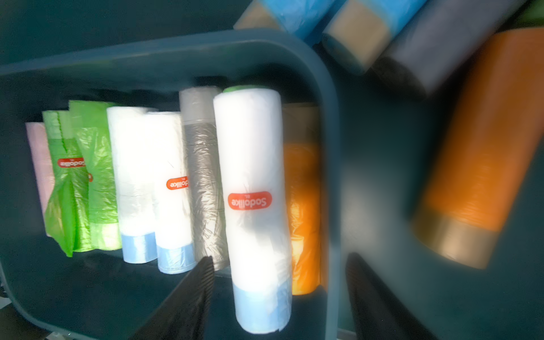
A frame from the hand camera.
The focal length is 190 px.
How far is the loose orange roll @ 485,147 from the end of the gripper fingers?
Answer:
15.6 centimeters
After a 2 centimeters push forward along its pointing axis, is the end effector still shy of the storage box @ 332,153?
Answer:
yep
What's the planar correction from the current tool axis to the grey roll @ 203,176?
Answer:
left by 6.6 centimeters; up by 0.1 centimeters
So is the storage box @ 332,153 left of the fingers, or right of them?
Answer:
right
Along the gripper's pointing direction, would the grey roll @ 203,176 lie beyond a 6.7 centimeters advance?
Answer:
yep
